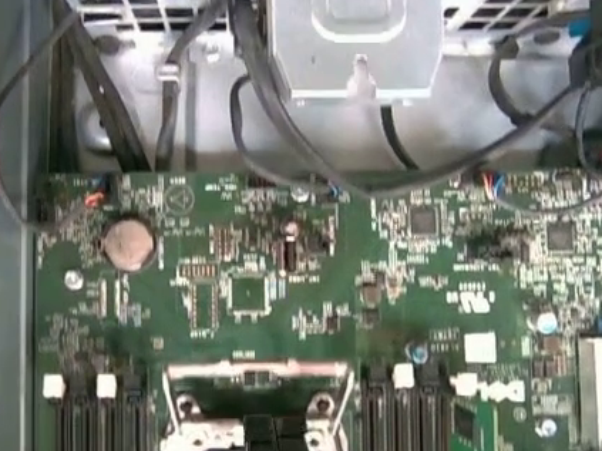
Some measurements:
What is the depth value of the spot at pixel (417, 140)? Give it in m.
The camera is separated from the spot at pixel (417, 140) by 0.258 m.
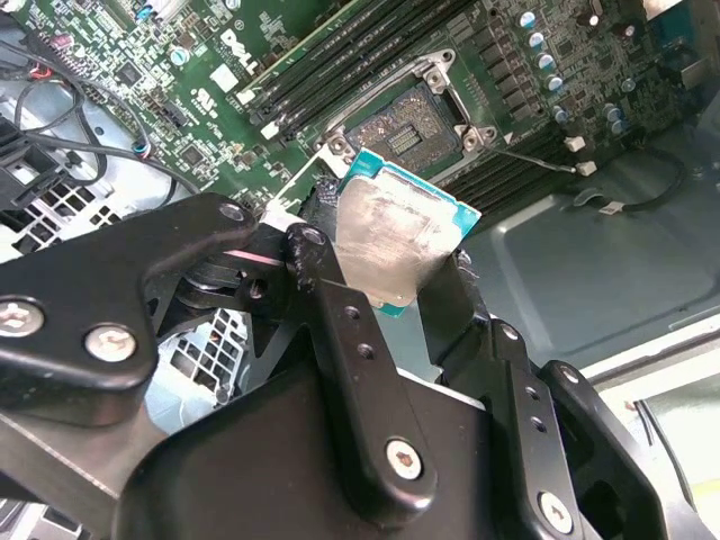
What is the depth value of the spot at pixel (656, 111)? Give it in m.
The camera is separated from the spot at pixel (656, 111) by 0.275 m.
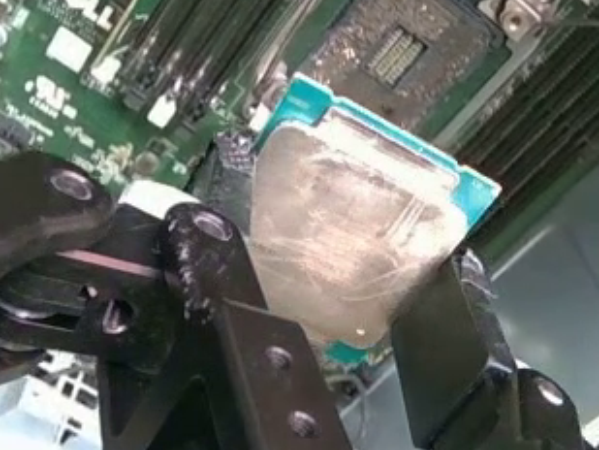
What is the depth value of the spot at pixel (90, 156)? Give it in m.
The camera is separated from the spot at pixel (90, 156) by 0.301 m.
